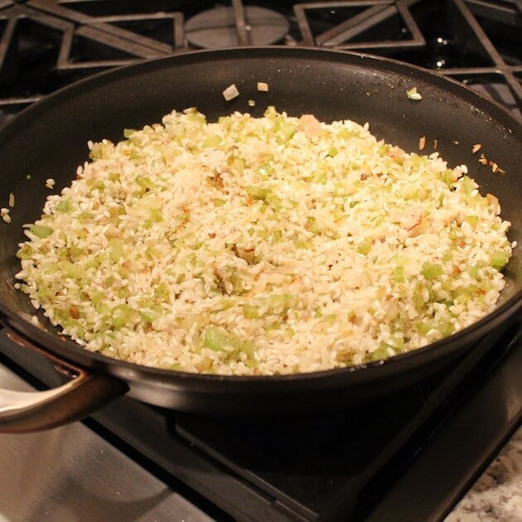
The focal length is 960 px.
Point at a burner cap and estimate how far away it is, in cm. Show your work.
Pixel: (226, 31)
Opposite edges: (185, 30), (288, 25)
Apparent span = sqrt((288 - 185)^2 + (30 - 25)^2) = 103 px
True span ≈ 7.7 cm
Distance from the camera = focal length * true span / apparent span = 960 * 7.7 / 103 = 71.8 cm
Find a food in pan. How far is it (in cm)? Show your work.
Pixel: (262, 247)
Opposite edges: (20, 250), (510, 247)
Apparent span = sqrt((510 - 20)^2 + (250 - 247)^2) = 490 px
True span ≈ 26.0 cm
Distance from the camera = focal length * true span / apparent span = 960 * 26.0 / 490 = 50.9 cm
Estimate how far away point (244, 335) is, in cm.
46.8
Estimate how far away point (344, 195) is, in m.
0.548
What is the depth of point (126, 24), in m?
0.703
